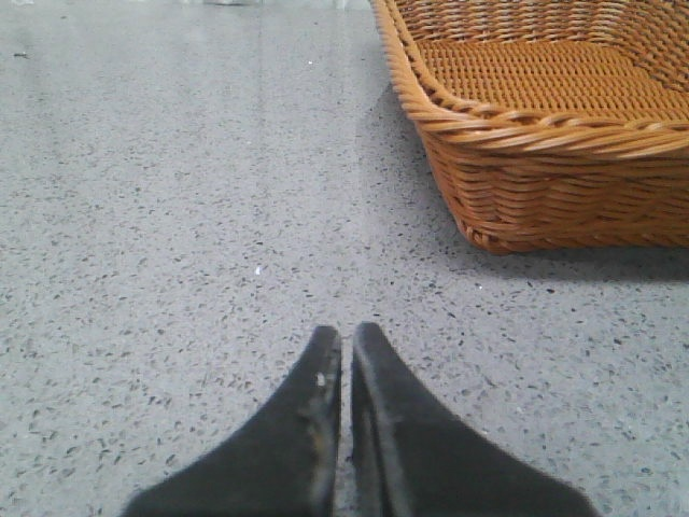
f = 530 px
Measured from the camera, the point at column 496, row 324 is 19.0 cm away.
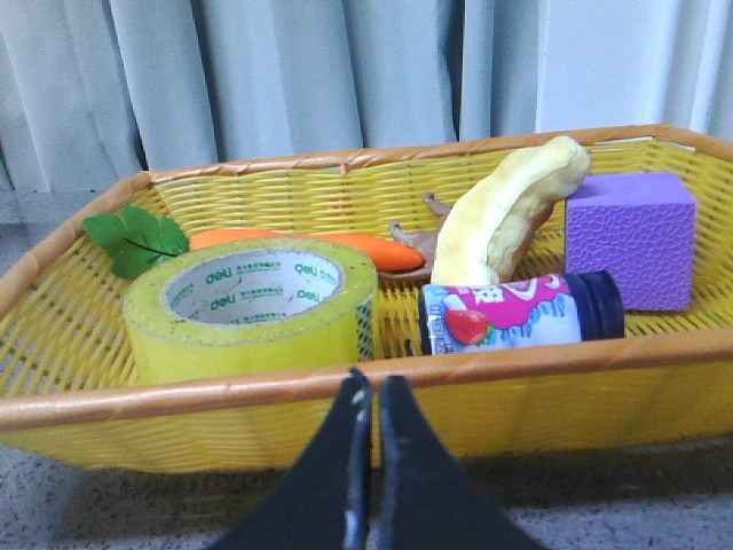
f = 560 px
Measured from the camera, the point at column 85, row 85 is 57.2 cm away.
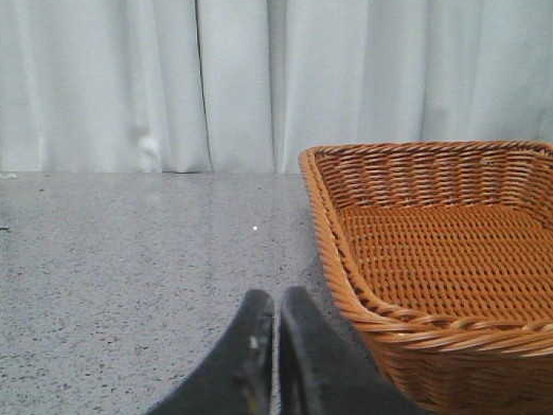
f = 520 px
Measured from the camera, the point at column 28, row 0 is 61.4 cm away.
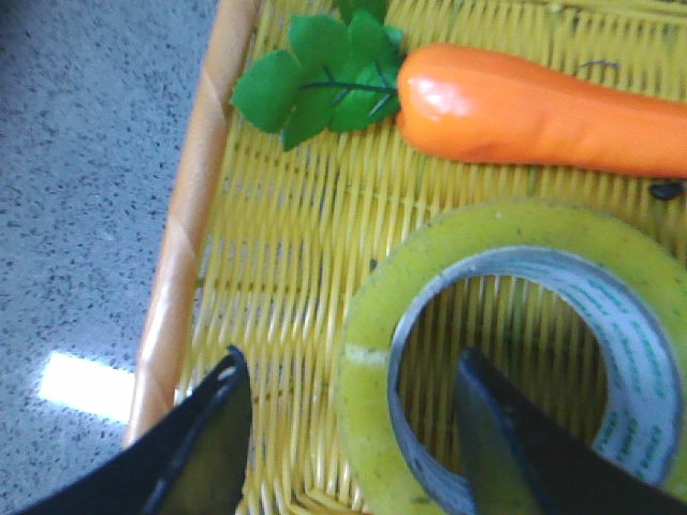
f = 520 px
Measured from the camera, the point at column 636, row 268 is 15.5 cm away.
